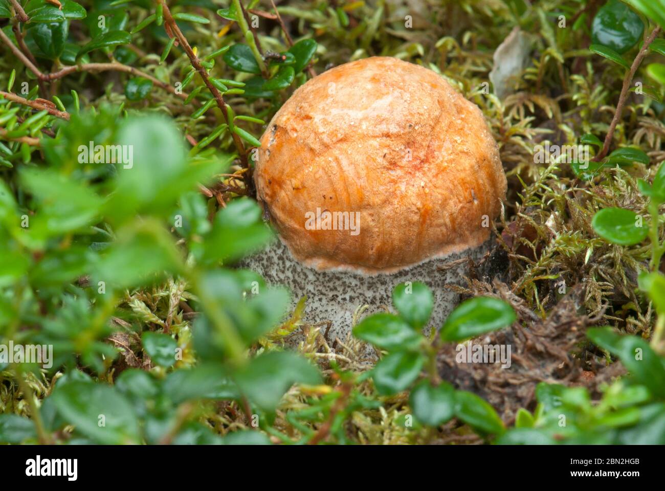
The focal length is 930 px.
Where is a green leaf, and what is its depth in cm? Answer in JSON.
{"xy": [97, 411], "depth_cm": 16.6}
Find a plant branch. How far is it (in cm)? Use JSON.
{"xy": [112, 68], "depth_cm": 25.5}
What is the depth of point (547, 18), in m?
0.29
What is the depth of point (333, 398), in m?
0.18
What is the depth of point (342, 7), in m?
0.30
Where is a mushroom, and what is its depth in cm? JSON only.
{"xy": [376, 189], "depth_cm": 21.8}
